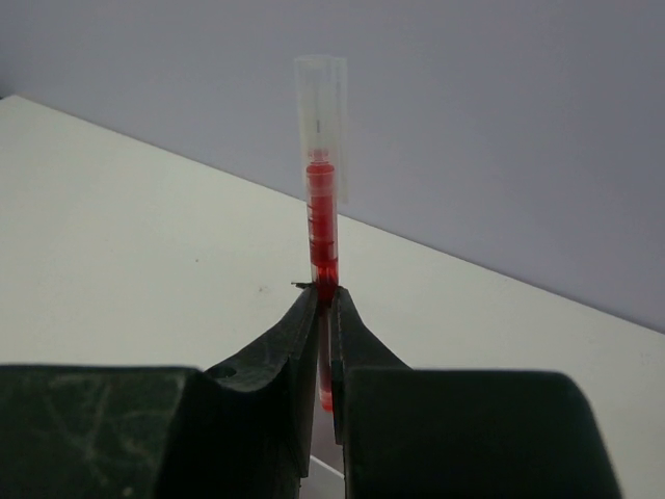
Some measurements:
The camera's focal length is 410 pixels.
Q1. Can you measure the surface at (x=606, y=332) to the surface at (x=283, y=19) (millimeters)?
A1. They're about 442 mm apart.

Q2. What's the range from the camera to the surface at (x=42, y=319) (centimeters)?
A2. 37.2 cm or so.

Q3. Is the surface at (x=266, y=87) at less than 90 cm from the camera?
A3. yes

